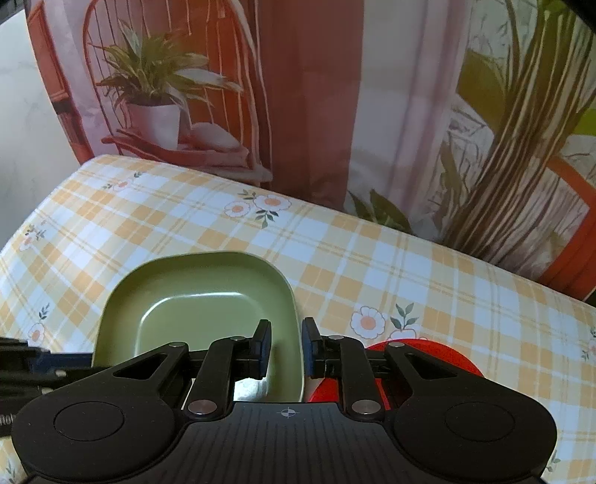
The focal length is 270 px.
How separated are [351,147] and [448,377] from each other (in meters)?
0.280

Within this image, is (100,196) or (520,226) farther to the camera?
(100,196)

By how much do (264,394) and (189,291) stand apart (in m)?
0.100

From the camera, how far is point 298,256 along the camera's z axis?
0.243 metres

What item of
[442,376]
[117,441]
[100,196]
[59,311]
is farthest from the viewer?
[100,196]

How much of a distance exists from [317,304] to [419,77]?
0.224m

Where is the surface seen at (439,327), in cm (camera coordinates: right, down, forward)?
(12.3, 5.4, 19.4)

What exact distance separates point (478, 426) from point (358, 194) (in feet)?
1.056

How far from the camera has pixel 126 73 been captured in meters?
0.328

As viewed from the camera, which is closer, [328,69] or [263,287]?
[263,287]

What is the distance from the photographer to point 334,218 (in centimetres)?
27.7

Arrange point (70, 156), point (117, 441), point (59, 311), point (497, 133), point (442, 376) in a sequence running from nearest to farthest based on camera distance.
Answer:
point (117, 441) → point (442, 376) → point (497, 133) → point (59, 311) → point (70, 156)

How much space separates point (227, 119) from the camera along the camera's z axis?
1.112 feet

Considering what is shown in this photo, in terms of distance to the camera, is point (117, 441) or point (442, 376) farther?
point (442, 376)

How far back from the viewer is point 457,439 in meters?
0.040

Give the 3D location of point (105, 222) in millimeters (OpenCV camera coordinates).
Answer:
(-216, -46, 284)

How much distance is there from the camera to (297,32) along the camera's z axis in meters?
0.206

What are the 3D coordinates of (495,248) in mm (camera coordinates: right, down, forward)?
(255, -15, 268)

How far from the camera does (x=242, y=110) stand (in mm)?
316

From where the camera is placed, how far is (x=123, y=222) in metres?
0.281

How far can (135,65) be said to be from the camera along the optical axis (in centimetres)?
30.7

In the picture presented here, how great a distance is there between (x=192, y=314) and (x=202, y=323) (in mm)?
13

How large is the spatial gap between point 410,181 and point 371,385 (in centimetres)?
27.6
